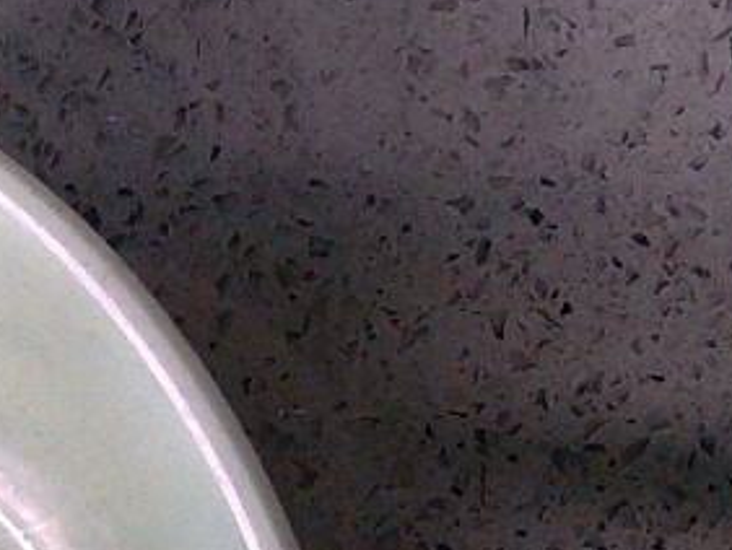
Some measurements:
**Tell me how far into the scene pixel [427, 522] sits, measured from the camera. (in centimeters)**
That's 12.8 centimeters.

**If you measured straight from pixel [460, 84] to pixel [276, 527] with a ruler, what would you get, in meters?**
They're about 0.075 meters apart.

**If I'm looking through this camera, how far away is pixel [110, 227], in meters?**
I'd say 0.133 meters.

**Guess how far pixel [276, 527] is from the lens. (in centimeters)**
The camera is 7.5 centimeters from pixel [276, 527].

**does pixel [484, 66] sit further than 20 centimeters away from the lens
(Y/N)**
N

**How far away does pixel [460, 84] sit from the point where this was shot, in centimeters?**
About 13.5 centimeters.

